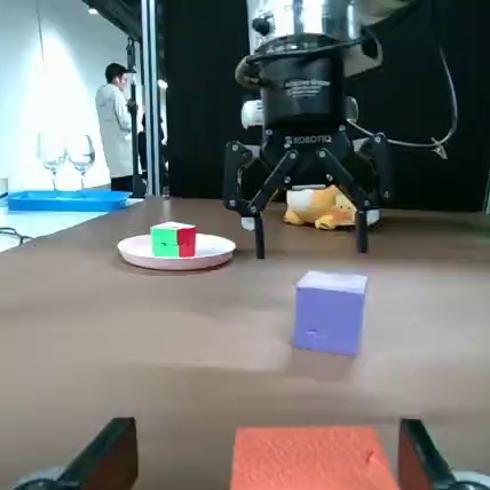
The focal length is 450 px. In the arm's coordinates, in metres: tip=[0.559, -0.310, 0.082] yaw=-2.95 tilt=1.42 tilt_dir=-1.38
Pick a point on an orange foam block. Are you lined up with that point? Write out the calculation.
Orange foam block: pixel (310, 487)
Where the gripper would land if lowered vertically: (270, 477)
Error right in the image ≈ 0.016 m
Error up in the image ≈ -0.004 m
Image right, in the arm's axes = (cos(yaw), sin(yaw)) = (cos(-2.95), sin(-2.95)) = (-0.982, -0.190)
Image up, in the arm's axes = (-sin(yaw), cos(yaw)) = (0.190, -0.982)
Move = error right × image right + error up × image up = 0.016 × (-0.982, -0.190) + (-0.004) × (0.190, -0.982) = (-0.016, 0.001) m
Target = tip + move = (0.559, -0.310) + (-0.016, 0.001) = (0.543, -0.309) m
Length of the move = √((-0.016)² + 0.001²) = 0.016 m
Lined up (within 0.02 m)? 0.016 < 0.02, so yes
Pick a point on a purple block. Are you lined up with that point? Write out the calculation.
Purple block: pixel (331, 298)
Where the gripper would land if lowered vertically: (270, 477)
Error right in the image ≈ 0.038 m
Error up in the image ≈ 0.240 m
Image right, in the arm's axes = (cos(yaw), sin(yaw)) = (cos(-2.95), sin(-2.95)) = (-0.982, -0.190)
Image up, in the arm's axes = (-sin(yaw), cos(yaw)) = (0.190, -0.982)
Move = error right × image right + error up × image up = 0.038 × (-0.982, -0.190) + 0.240 × (0.190, -0.982) = (0.008, -0.243) m
Target = tip + move = (0.559, -0.310) + (0.008, -0.243) = (0.567, -0.553) m
Length of the move = √(0.008² + (-0.243)²) = 0.243 m
Lined up (within 0.02 m)? 0.243 ≥ 0.02, so no
